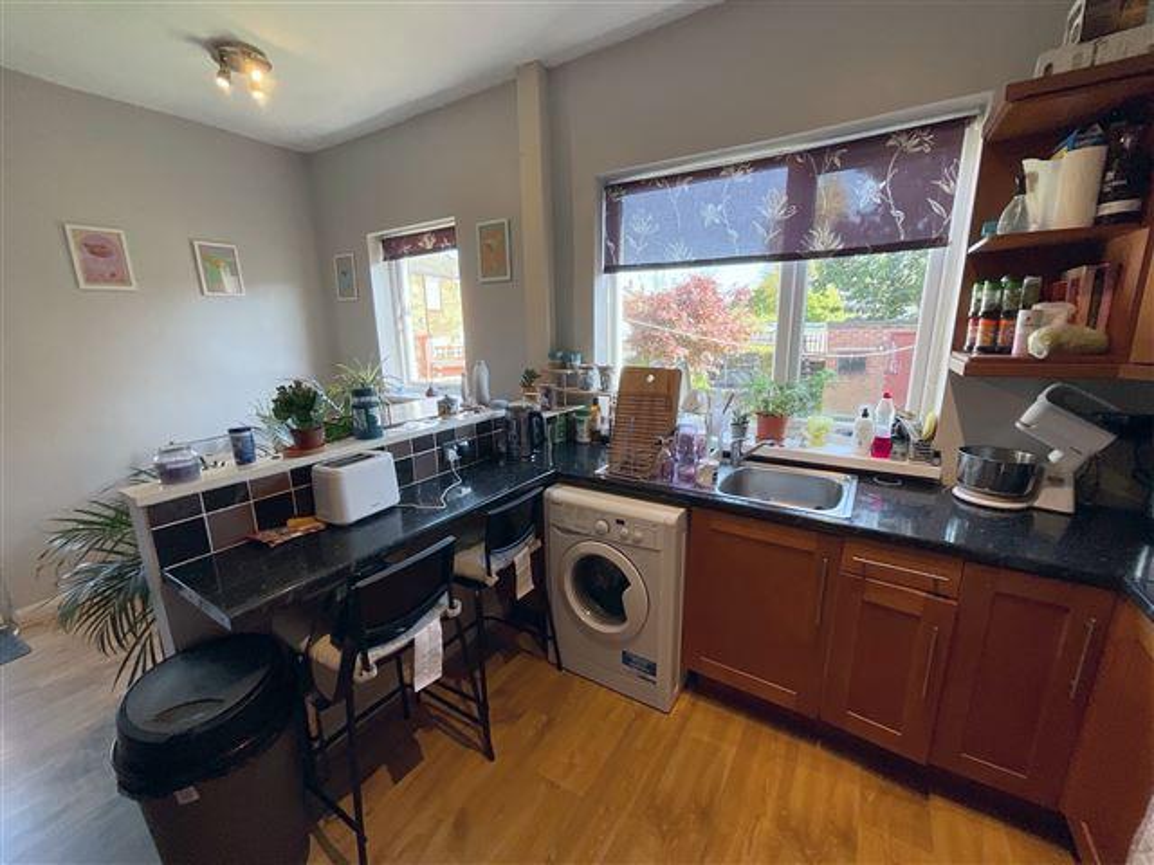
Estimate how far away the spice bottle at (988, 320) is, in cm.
147.1
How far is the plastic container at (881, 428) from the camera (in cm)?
186.8
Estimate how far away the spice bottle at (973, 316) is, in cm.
153.9
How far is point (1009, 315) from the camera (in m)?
1.440
